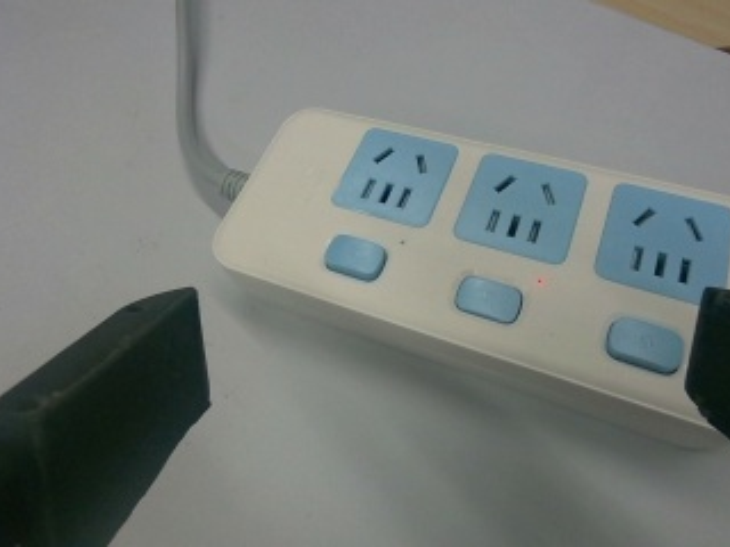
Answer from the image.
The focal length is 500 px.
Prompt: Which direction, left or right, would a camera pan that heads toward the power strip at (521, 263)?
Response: right

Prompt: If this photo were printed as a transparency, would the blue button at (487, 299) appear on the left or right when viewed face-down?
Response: left

